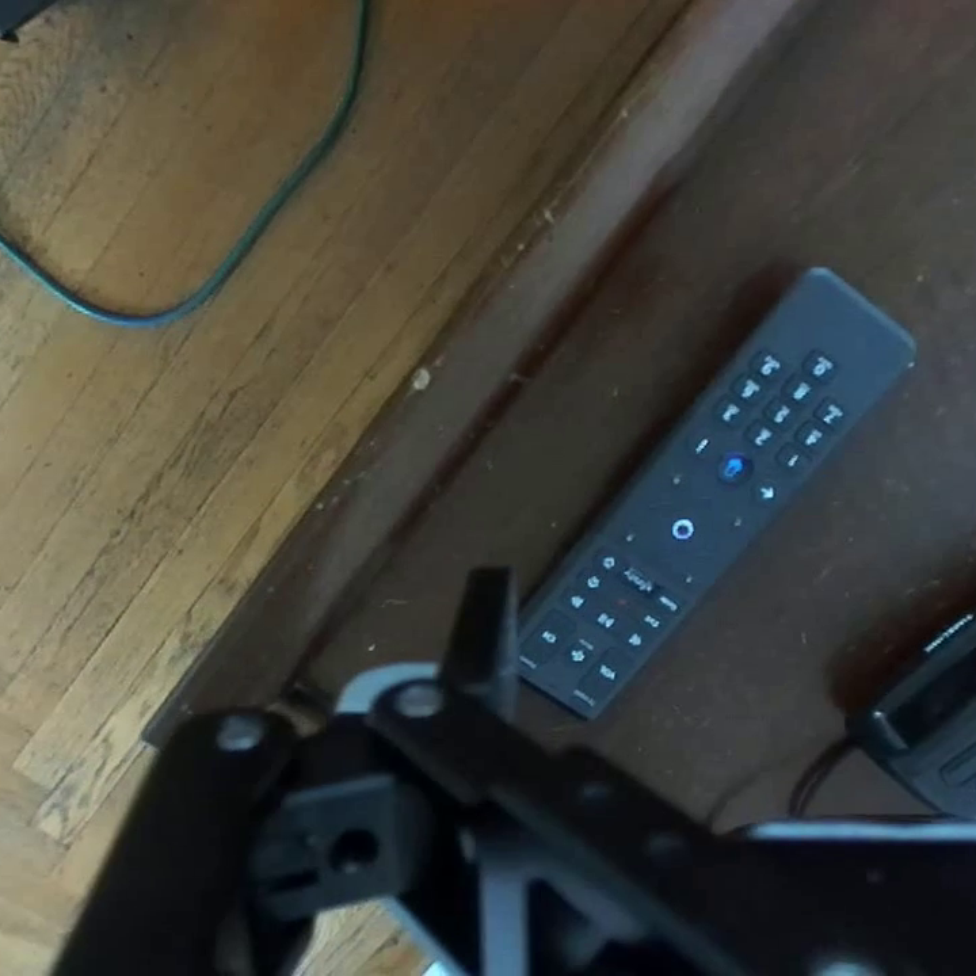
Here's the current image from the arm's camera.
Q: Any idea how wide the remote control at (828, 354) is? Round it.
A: 0.04 m.
